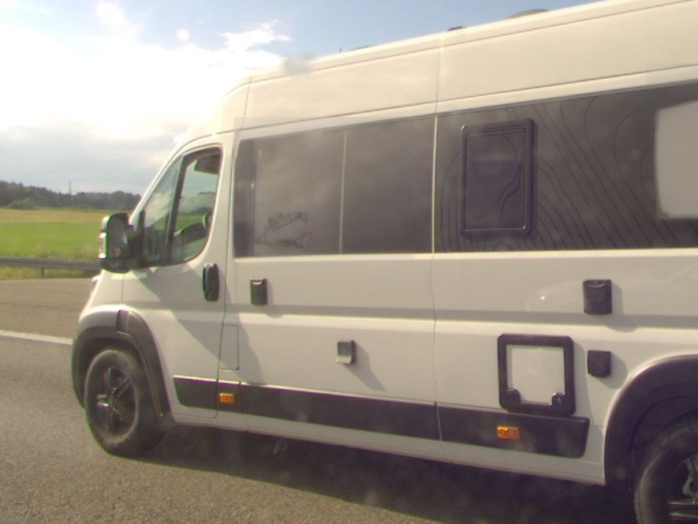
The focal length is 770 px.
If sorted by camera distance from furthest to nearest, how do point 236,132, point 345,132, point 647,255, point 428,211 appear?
point 236,132
point 345,132
point 428,211
point 647,255

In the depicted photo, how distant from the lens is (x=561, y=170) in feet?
11.0

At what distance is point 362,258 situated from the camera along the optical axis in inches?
161

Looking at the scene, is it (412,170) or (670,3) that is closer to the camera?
(670,3)

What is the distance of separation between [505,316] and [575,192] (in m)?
0.64

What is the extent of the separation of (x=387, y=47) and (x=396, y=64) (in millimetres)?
113

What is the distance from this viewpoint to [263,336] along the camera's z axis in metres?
4.59

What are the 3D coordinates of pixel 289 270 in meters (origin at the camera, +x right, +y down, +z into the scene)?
(-0.32, 0.04, 4.45)

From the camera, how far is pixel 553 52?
341 centimetres

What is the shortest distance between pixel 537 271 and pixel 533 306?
0.15m

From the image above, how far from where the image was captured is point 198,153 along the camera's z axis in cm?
506

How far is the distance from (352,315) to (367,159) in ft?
2.60

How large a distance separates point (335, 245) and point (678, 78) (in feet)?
6.43

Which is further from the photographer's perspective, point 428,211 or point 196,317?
point 196,317

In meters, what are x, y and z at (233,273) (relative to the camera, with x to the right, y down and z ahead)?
(-0.65, 0.06, 4.74)

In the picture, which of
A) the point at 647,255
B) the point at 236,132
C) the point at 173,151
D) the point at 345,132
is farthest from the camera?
the point at 173,151

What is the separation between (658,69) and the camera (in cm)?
306

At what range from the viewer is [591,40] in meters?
3.30

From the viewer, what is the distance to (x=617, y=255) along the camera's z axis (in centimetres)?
313

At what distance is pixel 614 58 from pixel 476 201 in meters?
0.94

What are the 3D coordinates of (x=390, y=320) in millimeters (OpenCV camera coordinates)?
(213, 287, 3992)

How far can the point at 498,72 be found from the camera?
11.8ft

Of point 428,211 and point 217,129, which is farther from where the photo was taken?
point 217,129
